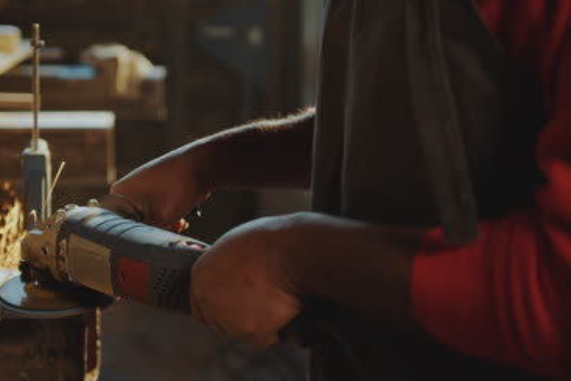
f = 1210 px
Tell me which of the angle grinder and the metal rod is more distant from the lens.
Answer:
The metal rod
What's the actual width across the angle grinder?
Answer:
0.10 m
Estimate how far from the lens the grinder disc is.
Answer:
1.26 m
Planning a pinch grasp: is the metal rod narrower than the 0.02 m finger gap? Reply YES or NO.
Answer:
YES
